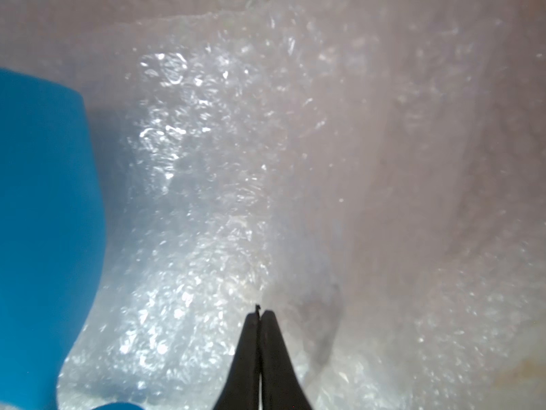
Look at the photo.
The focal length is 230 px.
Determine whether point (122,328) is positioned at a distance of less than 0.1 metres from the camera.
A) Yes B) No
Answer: B
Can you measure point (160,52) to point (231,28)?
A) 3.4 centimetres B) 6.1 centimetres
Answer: A
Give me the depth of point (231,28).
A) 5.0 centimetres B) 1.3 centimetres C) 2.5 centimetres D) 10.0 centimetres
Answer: D
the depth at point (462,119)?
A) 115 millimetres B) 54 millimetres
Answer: A
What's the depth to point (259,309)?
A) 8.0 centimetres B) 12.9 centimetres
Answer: B
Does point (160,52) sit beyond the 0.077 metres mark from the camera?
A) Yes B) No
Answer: A
